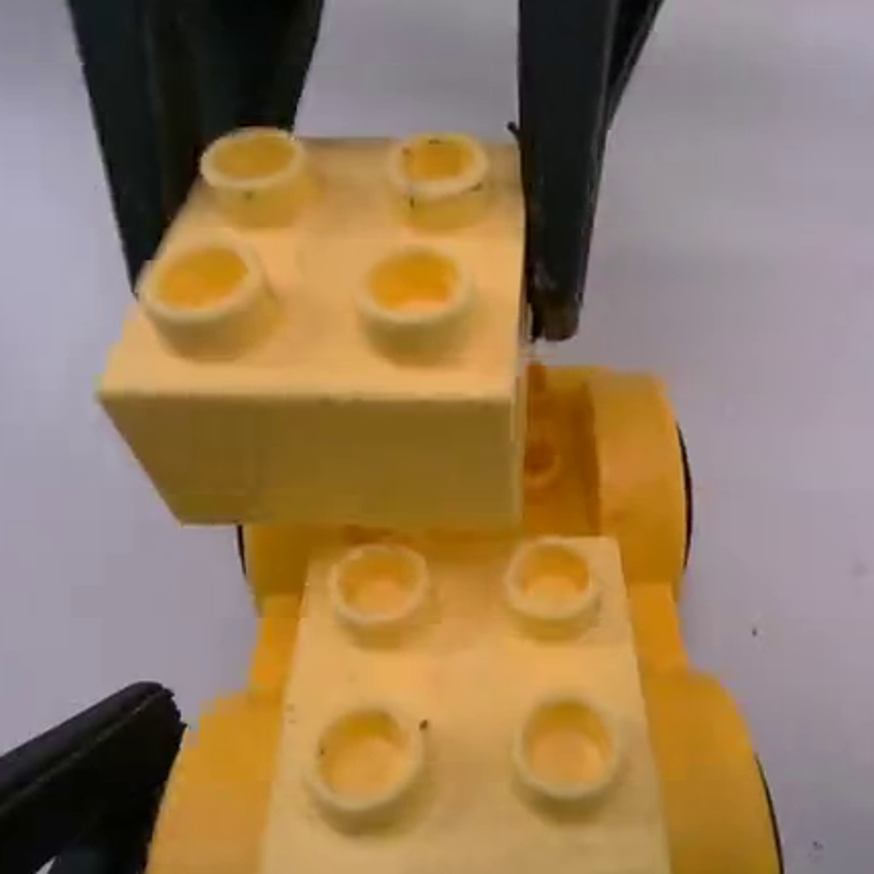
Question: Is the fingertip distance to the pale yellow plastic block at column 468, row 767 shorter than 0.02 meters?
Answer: No

